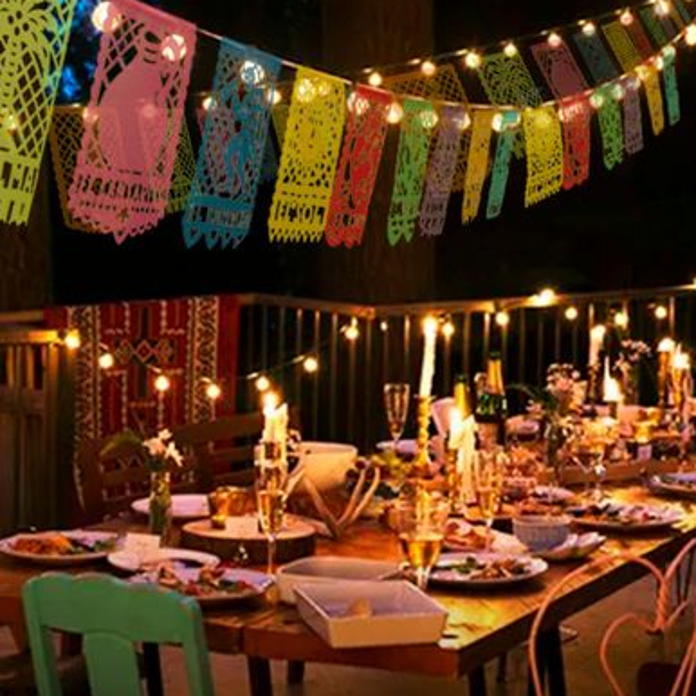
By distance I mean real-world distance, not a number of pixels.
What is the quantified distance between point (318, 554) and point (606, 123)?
4.93m

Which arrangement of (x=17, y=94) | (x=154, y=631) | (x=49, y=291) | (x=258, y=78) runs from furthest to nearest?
(x=49, y=291)
(x=258, y=78)
(x=17, y=94)
(x=154, y=631)

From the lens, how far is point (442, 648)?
3.41 metres

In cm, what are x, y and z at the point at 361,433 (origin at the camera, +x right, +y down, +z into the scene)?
(7, 45, 1032)

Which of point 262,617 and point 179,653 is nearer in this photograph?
point 262,617

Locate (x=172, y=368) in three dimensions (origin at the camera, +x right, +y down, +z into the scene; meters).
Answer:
(-0.74, 0.09, 8.30)

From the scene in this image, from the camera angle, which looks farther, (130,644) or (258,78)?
(258,78)

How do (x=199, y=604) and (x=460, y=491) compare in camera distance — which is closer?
(x=199, y=604)

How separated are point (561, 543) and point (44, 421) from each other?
3492mm

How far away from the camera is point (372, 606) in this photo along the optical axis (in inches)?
142

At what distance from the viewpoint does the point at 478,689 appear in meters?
5.88

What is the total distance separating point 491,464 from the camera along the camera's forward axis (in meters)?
4.47

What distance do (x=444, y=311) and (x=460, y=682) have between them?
3.62m

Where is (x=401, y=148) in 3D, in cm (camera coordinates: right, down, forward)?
(20, -74, 735)

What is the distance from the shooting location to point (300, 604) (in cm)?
361

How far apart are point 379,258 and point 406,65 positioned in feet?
11.5

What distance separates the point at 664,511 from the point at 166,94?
177 cm

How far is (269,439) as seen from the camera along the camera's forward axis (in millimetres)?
4144

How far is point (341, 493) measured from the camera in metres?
4.98

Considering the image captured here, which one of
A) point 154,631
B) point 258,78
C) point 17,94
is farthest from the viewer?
point 258,78

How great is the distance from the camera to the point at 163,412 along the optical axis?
8.02 meters

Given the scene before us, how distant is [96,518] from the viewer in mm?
5318

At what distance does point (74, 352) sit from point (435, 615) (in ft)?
13.9
